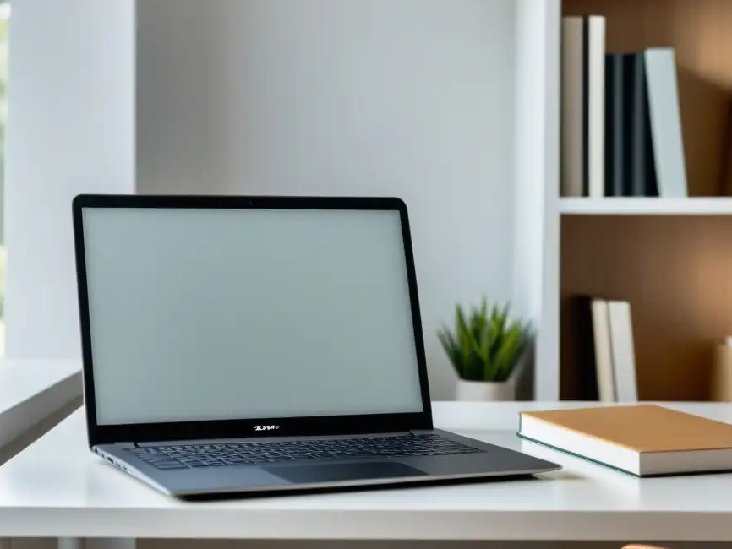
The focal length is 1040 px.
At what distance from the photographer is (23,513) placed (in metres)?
0.84

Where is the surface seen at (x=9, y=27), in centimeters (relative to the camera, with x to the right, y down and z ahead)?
(-64, -45, 188)

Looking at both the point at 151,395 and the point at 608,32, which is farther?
the point at 608,32

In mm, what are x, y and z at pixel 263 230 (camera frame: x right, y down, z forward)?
(-118, -51, 1197)

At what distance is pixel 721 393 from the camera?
1.99 meters

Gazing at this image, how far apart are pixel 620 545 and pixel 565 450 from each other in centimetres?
71

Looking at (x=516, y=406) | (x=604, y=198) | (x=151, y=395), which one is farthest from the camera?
(x=604, y=198)

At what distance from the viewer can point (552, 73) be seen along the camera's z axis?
1.79 metres

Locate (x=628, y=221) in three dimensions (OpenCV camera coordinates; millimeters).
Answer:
(519, -104, 2059)

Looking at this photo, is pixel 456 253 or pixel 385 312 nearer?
pixel 385 312

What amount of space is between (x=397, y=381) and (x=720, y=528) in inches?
16.7

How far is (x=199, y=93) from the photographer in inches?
81.0

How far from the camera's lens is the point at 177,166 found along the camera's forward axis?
2053 mm

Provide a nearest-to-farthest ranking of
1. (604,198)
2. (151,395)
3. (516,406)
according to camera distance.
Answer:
(151,395)
(516,406)
(604,198)

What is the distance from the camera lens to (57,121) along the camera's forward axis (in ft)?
6.19

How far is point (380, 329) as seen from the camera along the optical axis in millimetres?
1201

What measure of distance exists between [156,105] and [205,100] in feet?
0.32

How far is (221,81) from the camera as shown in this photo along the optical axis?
2062 mm

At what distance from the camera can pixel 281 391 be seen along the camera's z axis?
1.14m

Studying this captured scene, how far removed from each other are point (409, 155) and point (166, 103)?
0.49 m

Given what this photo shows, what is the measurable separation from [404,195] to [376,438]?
40.5 inches

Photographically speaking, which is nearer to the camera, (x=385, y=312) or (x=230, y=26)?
(x=385, y=312)

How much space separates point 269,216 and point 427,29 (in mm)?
1003
